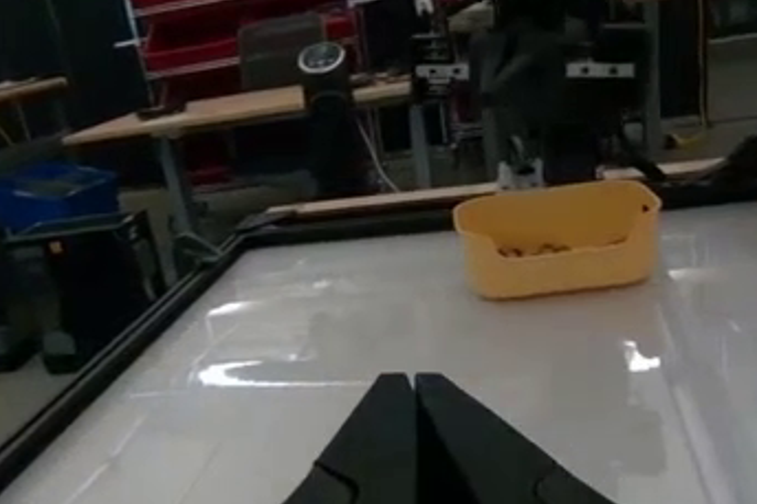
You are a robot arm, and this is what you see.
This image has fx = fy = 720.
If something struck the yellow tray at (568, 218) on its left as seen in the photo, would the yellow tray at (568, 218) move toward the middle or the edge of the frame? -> The edge.
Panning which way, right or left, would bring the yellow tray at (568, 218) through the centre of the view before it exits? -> Right.
